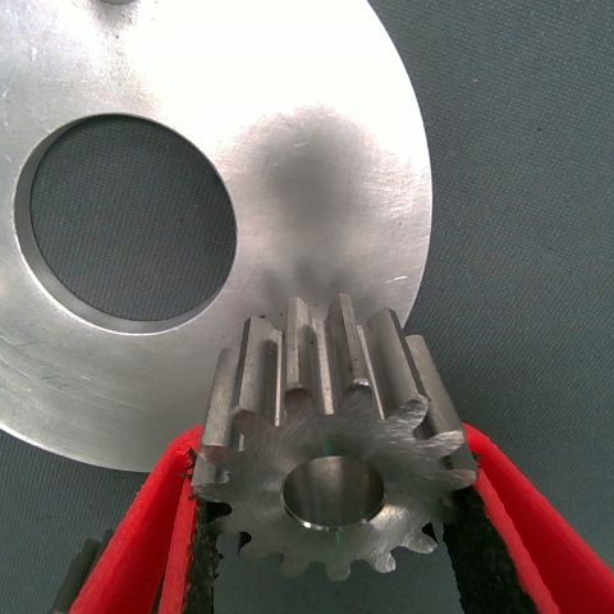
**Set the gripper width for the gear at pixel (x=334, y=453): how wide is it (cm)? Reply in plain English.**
The width of the gear at pixel (x=334, y=453) is 4.0 cm.

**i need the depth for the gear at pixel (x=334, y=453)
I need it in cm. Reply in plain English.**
Seen from the camera, the gear at pixel (x=334, y=453) lies at a depth of 7.1 cm.

